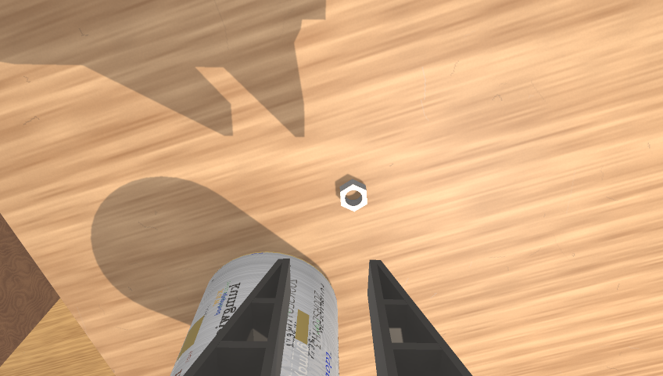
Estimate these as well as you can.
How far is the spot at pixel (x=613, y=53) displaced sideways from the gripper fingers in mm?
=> 124 millimeters right
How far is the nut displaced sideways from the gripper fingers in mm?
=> 12 millimeters right
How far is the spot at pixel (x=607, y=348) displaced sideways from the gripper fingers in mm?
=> 166 millimeters right
